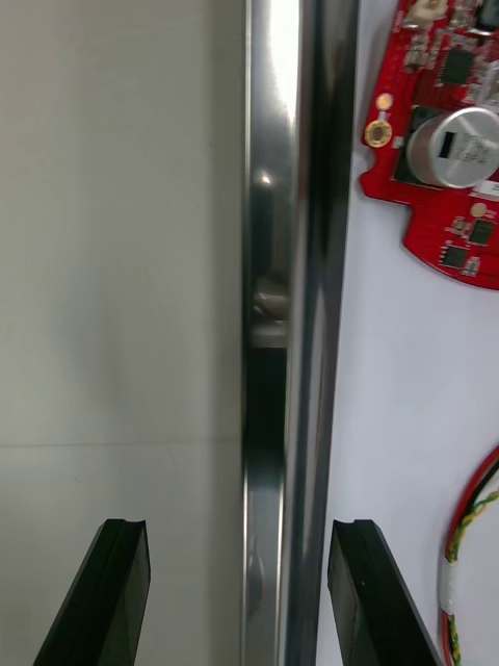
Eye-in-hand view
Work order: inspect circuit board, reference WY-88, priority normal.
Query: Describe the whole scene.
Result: A shiny metal strip runs from top to bottom between a pale surface with a thin seam on the left and a white surface on the right. Part of a red circuit board is at the upper right, and a curved bundle of coloured wires is at the lower right. Two dark gripper fingers reach in from the bottom edge.
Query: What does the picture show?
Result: It shows a gripper's view of a shiny metal edge beside a white surface holding a red circuit board and some coloured wires.
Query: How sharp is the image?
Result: Slightly soft and grainy
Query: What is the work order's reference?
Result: The reference is WY-88.
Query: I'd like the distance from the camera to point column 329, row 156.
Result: 96 mm.
